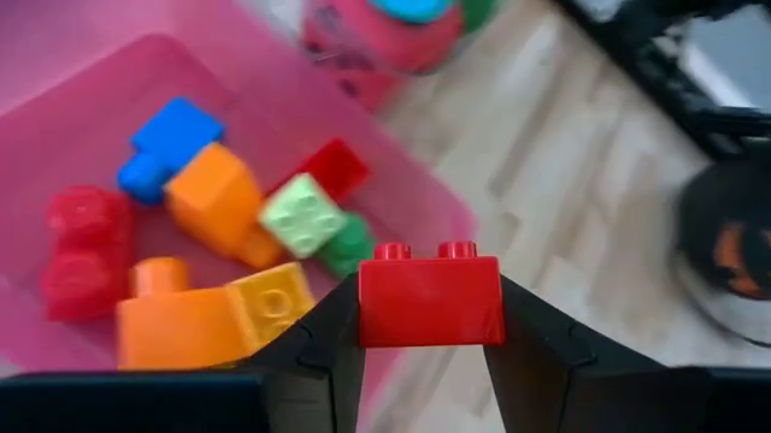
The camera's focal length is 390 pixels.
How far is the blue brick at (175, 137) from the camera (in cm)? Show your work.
Physical size ≈ 3.6 cm
Endpoints: (156, 157), (202, 111)
Apparent size = √((202 − 156)² + (157 − 111)²) = 65 px
Depth = focal length × physical size ÷ apparent size = 390 × 3.6 ÷ 65 = 21.6 cm
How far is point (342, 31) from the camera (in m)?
0.240
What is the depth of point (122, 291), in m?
0.188
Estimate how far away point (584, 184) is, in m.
0.381
